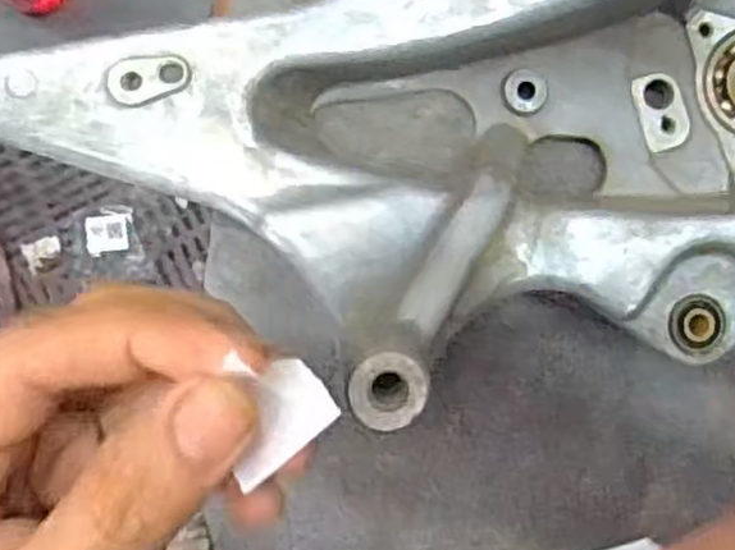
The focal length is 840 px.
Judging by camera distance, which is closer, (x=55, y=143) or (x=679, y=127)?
(x=55, y=143)

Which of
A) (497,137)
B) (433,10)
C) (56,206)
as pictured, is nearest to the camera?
(433,10)

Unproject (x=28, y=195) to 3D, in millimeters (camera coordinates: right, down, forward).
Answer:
(-295, -75, 792)

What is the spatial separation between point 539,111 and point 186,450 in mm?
211

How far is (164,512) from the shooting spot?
6.83 inches

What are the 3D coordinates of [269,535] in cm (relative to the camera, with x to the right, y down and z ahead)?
(-3.7, 10.2, 36.7)

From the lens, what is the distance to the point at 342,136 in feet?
1.085

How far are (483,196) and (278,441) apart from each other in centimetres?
11.9

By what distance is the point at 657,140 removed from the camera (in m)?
0.334

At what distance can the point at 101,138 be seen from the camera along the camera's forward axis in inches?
11.71

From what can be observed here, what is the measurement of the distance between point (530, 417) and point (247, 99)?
0.173 meters

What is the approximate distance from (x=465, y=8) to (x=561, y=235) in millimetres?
87

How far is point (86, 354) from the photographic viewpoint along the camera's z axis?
0.175 metres

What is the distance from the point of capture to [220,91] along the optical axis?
0.965ft

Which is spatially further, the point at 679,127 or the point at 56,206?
the point at 56,206

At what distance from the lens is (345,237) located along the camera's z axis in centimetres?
28.6

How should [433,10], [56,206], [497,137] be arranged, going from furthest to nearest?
[56,206] → [497,137] → [433,10]

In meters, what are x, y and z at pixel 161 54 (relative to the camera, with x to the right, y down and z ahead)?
(-0.070, -0.076, 0.293)

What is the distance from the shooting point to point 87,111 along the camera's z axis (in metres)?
0.297

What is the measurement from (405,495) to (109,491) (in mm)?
196

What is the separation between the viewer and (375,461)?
34.8 centimetres

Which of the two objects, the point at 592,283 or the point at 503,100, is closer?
the point at 592,283

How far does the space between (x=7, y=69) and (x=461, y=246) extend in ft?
0.534
